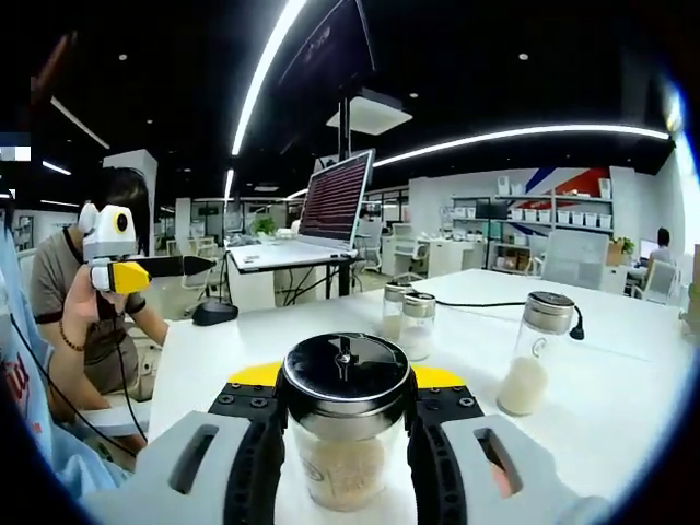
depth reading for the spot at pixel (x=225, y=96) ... 2.082 meters
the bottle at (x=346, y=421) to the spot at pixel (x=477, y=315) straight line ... 0.471 meters
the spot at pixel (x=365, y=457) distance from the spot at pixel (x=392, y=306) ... 0.275 meters
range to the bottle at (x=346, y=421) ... 0.071 meters
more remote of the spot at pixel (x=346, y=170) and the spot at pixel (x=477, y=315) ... the spot at pixel (x=346, y=170)
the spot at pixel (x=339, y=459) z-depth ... 0.075 meters
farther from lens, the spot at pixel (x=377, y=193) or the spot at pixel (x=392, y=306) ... the spot at pixel (x=377, y=193)
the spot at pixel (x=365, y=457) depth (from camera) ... 0.077 meters
